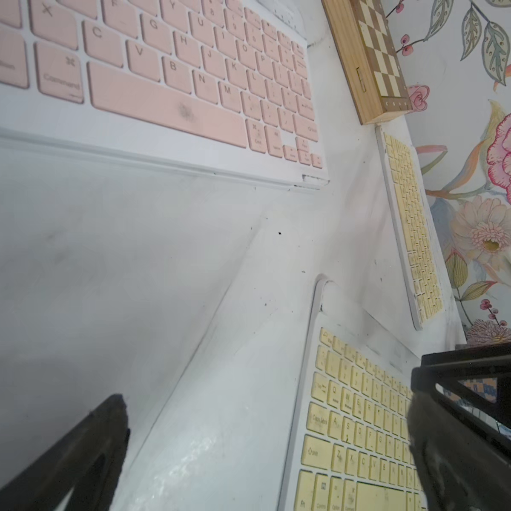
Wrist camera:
If I wanted my jaws lined up with the wooden chessboard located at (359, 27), how far would I slide sideways in cm? Just the number. Count right as positive. +9.6
How far must you still advance to be level with the wooden chessboard in cm? Just the number. 30.8
Up or down in the image to point at the wooden chessboard? up
